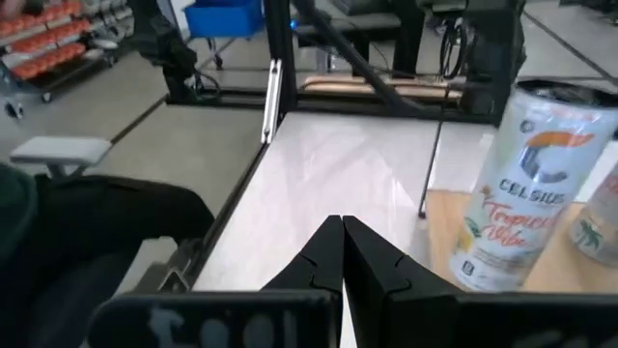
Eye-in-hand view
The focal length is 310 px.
**What's the range from the camera to the spot at pixel <46, 126>, in cm? Roughly is fine.**
236 cm.

**Between the spot at pixel <85, 292> and the spot at pixel <124, 123>, which is at greater depth?**
The spot at pixel <124, 123>.

**Based on this photo, what's the distance between the spot at pixel <519, 283> and the spot at pixel <428, 313>, in cm? Roughly is fine.**
27 cm.

**How far is the spot at pixel <562, 288> from where the picture was taken, in cm? Roughly is fine.**
28 cm.

**whether the spot at pixel <317, 119> is farther from the viewer than the spot at pixel <519, 283>
Write 1 for yes and 0 for no.**
1

**In this photo, does the spot at pixel <428, 313> lie less than 10 cm from the point the shot was taken from? Write 1 for yes and 0 for no.**
1

**Length of the straight line joining the spot at pixel <317, 119> and the spot at pixel <46, 126>, in cm? Roughly is fine.**
269 cm.

